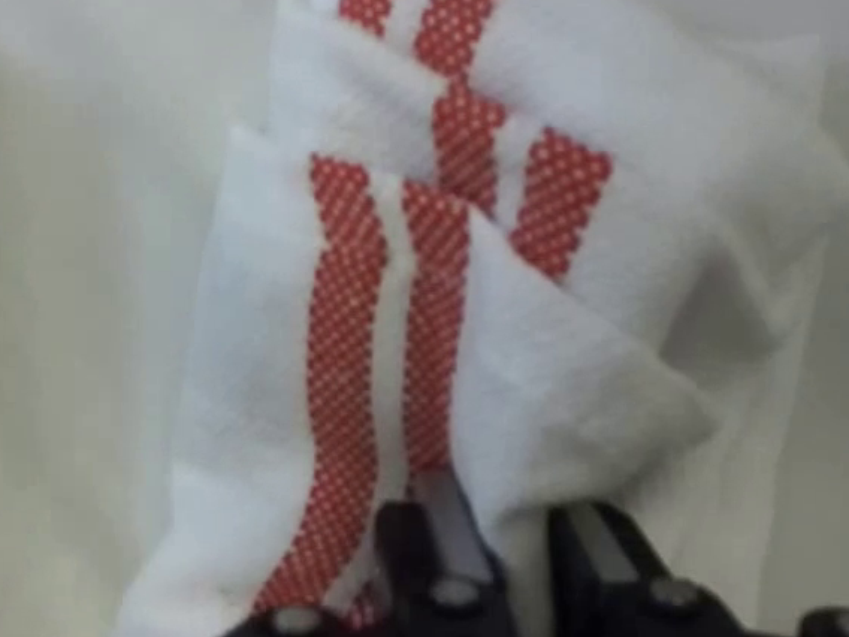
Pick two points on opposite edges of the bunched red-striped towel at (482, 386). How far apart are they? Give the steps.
Real size ≈ 7.1 cm
Edges: (204, 260), (658, 467)
Apparent size = sqrt((658 - 204)^2 + (467 - 260)^2) = 499 px
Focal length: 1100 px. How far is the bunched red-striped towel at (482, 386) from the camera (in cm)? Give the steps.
Distance from the camera = focal length * real size / apparent size = 1100 * 7.1 / 499 = 15.7 cm
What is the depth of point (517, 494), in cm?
14.7
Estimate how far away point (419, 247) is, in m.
0.151
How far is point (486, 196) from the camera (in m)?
0.149
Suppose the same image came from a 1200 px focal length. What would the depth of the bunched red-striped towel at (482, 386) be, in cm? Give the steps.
Distance from the camera = focal length * real size / apparent size = 1200 * 7.1 / 499 = 17.1 cm
